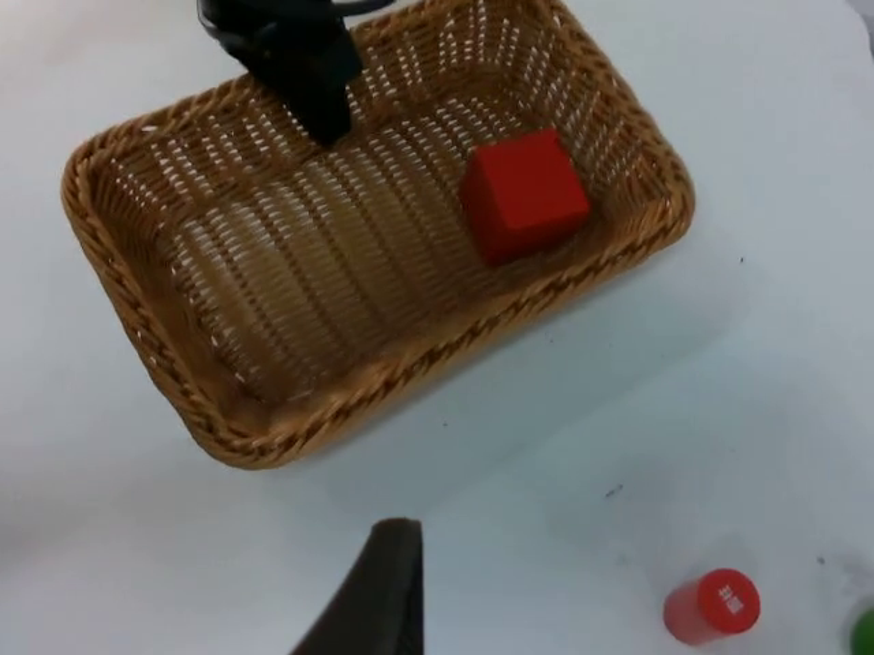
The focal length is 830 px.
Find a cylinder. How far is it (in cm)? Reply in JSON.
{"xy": [710, 603], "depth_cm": 37.4}
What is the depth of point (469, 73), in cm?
53.0
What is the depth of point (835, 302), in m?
0.511
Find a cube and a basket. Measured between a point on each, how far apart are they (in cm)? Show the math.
Cube: at (523, 195), depth ≈ 45.5 cm
Basket: at (219, 425), depth ≈ 39.0 cm
Offset in the image plane ≈ 19.2 cm
Depth offset = 45.5 − 39.0 = 6.5 cm
Distance = √(offset in the image plane² + depth offset²) = √(19.2² + 6.5²) = 20.3 cm
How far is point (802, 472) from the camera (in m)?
0.464
